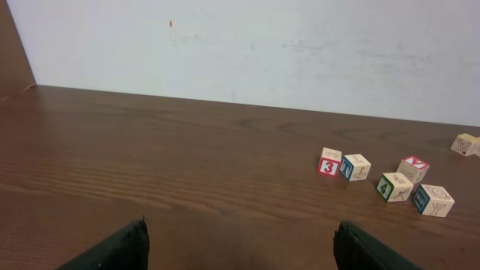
What is the projected distance from the fingertips to the red-faced cube at (329,162) along the approach direction, in inches?
=> 10.5 inches
How far apart sideways are the gripper tips and the red-faced cube at (329,162), and in what direction, in inches?
=> 5.2 inches right
Looking at the gripper, is the whitish block at (433,201) off to its left or its right?
=> right
